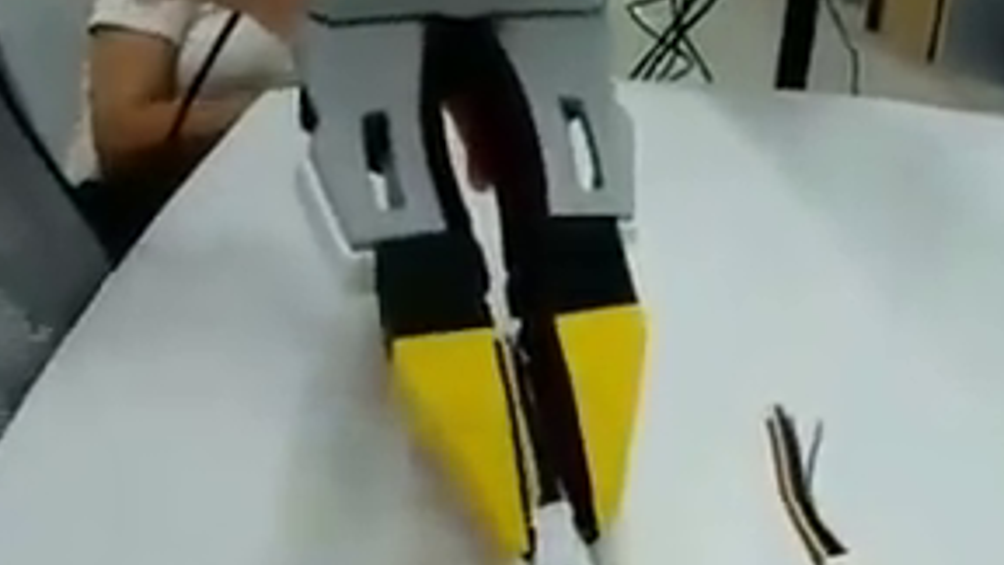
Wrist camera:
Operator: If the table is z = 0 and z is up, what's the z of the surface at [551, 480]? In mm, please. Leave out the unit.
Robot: 36
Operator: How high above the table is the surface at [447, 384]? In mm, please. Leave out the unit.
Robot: 63
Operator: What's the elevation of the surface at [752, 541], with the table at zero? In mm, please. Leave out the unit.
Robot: 0
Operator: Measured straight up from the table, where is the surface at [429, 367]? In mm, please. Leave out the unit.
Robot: 65
